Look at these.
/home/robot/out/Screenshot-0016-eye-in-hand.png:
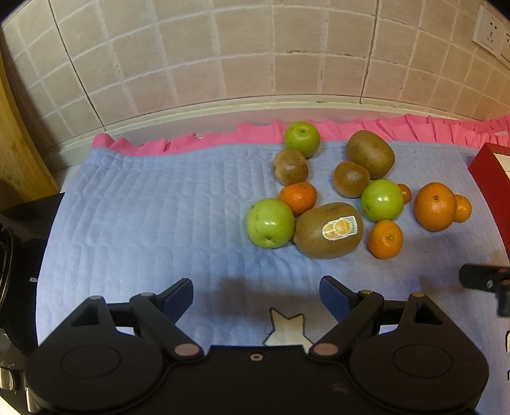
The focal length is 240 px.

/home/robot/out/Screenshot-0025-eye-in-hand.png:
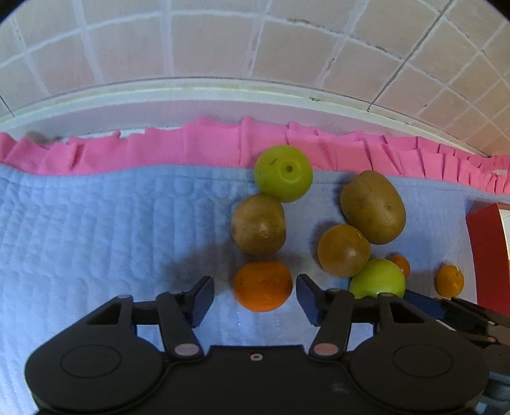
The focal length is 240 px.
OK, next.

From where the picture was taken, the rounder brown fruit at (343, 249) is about seventeen centimetres away.
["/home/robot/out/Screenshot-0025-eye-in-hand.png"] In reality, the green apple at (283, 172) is four centimetres wide.
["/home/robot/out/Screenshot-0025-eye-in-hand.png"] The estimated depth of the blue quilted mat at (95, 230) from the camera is fourteen centimetres.
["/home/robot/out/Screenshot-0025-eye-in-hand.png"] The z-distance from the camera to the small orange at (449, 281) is nineteen centimetres.
